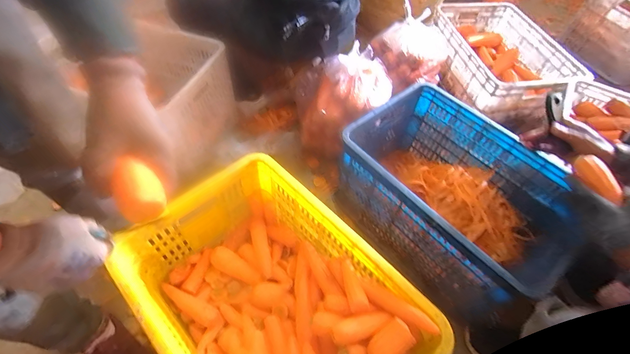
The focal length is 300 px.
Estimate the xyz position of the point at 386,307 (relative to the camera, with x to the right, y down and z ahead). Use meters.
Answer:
(0.132, 0.241, 0.555)

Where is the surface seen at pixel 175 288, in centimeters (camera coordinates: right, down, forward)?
(-32.4, 25.9, 69.5)

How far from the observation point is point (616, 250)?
1.606ft

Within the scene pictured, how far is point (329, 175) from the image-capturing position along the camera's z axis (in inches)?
40.84

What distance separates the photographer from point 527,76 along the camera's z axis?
1244mm

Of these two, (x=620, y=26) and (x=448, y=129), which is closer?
(x=448, y=129)

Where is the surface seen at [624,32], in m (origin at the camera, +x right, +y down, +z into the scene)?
(1.527, -0.716, 1.482)

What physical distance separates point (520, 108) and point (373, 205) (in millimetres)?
739

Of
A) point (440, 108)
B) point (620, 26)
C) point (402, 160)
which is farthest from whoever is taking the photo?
point (620, 26)

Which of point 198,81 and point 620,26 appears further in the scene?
point 620,26

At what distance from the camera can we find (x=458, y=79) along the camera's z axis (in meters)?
1.164

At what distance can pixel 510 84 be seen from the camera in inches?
37.69

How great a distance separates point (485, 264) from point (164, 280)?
71.1 centimetres

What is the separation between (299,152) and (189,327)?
626 mm

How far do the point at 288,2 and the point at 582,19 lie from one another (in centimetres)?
184.7

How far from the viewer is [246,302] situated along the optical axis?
681mm

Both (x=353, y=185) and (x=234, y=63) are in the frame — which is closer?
(x=353, y=185)

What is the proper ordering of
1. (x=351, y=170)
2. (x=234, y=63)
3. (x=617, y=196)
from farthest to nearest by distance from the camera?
(x=234, y=63) > (x=351, y=170) > (x=617, y=196)

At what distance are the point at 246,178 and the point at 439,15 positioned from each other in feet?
3.606

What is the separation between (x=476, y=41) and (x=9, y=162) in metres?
1.674

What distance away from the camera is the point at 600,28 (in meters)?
1.570

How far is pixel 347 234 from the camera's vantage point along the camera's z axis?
592 millimetres

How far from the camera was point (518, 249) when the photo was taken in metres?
0.820
